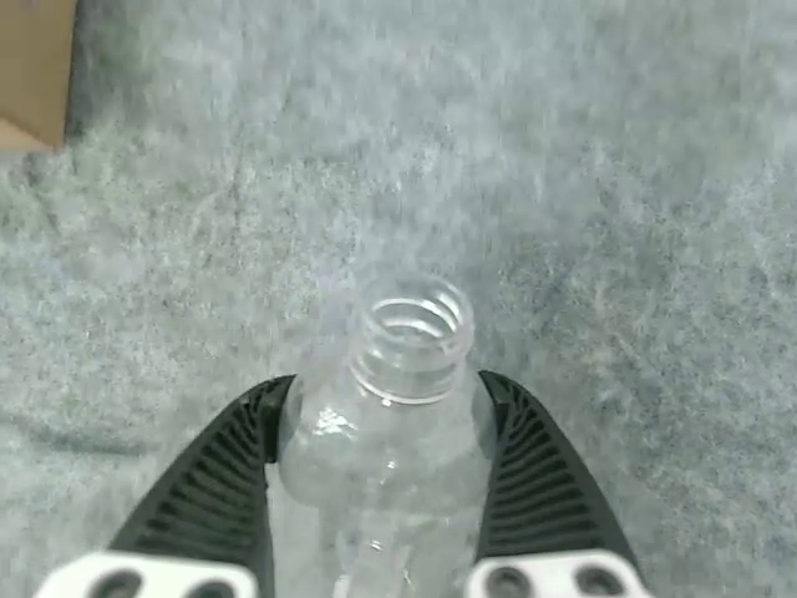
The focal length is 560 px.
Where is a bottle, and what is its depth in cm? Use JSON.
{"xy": [389, 422], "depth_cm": 11.3}
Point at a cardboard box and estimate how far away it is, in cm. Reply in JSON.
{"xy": [37, 28], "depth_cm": 16.0}
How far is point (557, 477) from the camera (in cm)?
9.6
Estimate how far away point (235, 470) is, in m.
0.100
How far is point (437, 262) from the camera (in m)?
0.177
